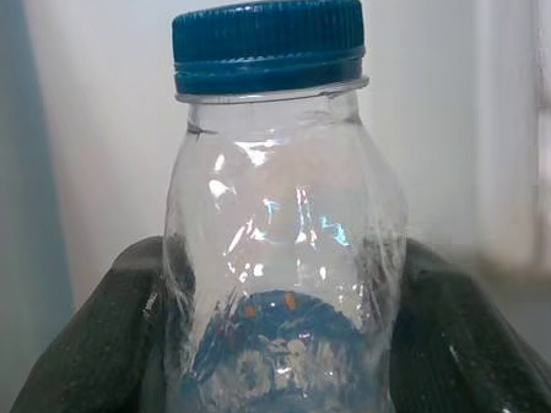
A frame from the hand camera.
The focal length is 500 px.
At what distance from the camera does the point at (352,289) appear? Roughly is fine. 73 mm
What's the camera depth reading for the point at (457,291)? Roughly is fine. 72 mm
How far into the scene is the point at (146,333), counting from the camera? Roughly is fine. 68 mm
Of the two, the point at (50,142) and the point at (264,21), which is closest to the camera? The point at (264,21)
